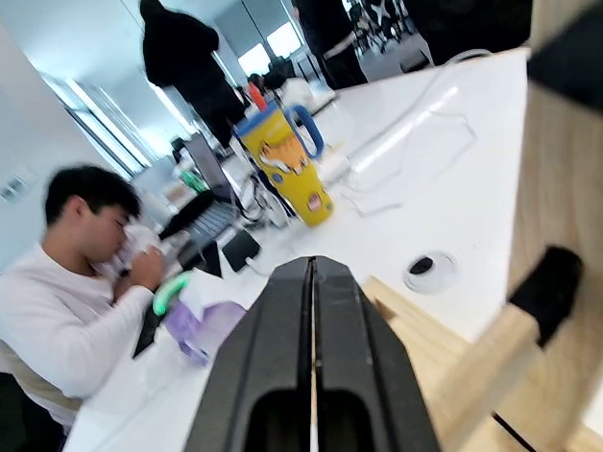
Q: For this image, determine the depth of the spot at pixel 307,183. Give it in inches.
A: 20.9
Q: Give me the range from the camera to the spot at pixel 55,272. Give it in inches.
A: 30.7
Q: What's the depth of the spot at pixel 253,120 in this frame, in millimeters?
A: 482
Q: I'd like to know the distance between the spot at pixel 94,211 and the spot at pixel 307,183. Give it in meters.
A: 0.677
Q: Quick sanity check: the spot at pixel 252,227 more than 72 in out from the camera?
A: No.
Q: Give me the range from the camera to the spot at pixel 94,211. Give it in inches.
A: 33.3
